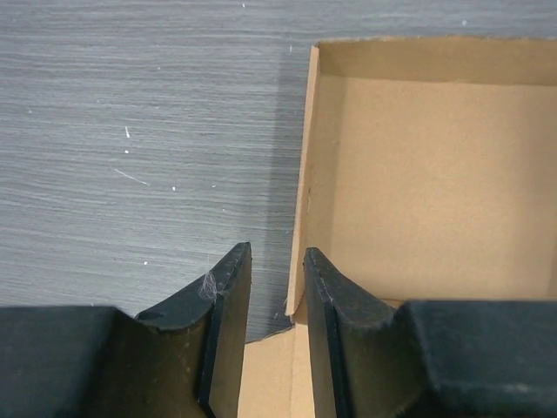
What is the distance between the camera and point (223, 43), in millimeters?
289
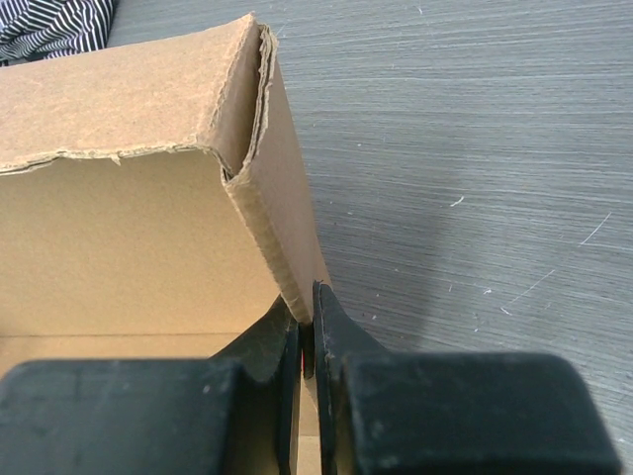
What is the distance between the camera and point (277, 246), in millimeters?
88
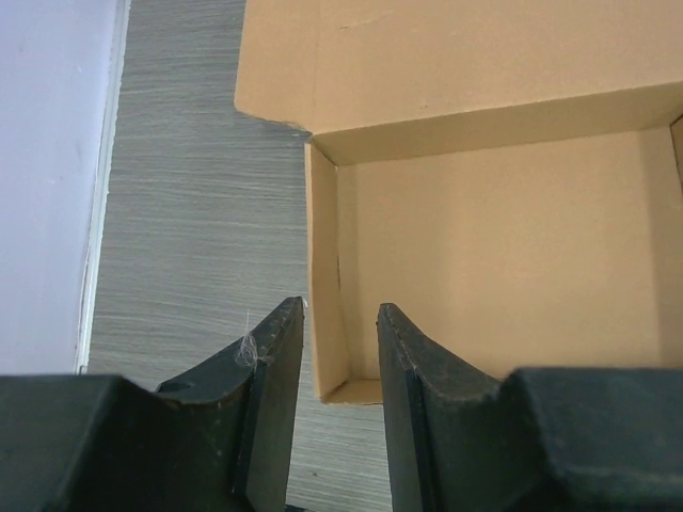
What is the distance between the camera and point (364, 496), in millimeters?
328
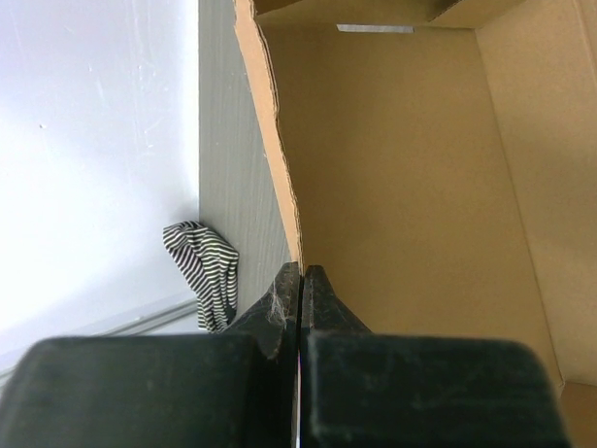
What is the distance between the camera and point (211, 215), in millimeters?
733
